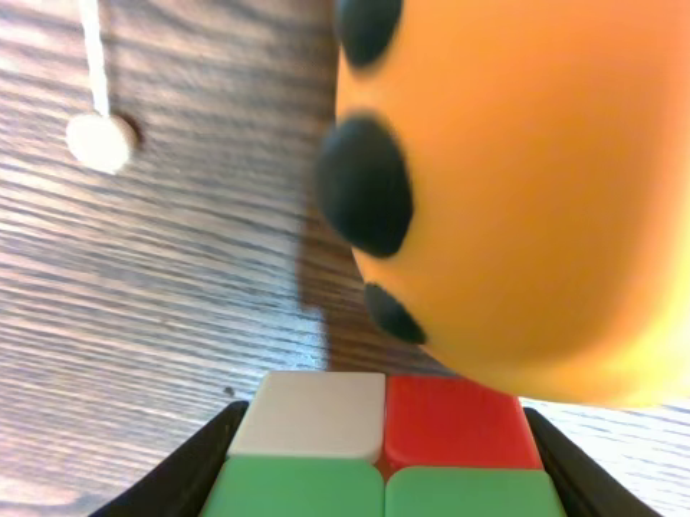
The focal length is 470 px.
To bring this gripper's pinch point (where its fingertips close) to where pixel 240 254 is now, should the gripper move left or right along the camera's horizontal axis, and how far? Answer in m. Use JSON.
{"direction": "left", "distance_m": 0.033}

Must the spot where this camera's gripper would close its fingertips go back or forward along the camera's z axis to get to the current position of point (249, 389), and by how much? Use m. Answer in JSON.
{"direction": "forward", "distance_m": 0.035}

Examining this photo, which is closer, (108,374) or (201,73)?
(201,73)

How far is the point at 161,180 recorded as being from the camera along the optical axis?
0.110 metres

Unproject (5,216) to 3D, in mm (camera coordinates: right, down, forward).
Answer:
(-82, -10, 121)

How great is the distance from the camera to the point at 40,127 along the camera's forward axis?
0.360ft

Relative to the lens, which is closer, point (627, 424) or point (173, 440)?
point (627, 424)

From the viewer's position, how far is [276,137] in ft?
0.331

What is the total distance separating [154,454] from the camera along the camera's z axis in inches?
5.76

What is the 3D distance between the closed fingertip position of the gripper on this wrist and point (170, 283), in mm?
64

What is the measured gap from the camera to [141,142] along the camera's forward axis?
0.350 ft

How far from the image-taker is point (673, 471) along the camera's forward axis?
0.117 m

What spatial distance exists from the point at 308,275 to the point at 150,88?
52 mm

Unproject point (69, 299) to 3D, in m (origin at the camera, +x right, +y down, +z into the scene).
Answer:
(-0.071, 0.011, 0.128)

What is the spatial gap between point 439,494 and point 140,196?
91mm

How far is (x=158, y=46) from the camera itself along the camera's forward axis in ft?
0.321

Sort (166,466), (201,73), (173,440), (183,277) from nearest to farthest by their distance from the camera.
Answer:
1. (166,466)
2. (201,73)
3. (183,277)
4. (173,440)

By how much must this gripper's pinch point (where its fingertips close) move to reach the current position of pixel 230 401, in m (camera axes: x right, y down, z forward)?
(-0.039, 0.006, 0.038)

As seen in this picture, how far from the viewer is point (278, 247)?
111mm

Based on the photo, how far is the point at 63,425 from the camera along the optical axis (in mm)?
148

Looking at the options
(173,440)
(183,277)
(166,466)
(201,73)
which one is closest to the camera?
(166,466)

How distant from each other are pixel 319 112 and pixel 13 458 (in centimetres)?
15.0

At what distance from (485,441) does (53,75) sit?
112 millimetres

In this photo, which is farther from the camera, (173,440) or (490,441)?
(173,440)

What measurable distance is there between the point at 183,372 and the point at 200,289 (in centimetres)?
2.7

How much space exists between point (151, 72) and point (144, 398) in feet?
0.290

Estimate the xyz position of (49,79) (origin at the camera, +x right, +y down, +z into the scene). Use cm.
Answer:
(-6.2, -3.8, 10.5)
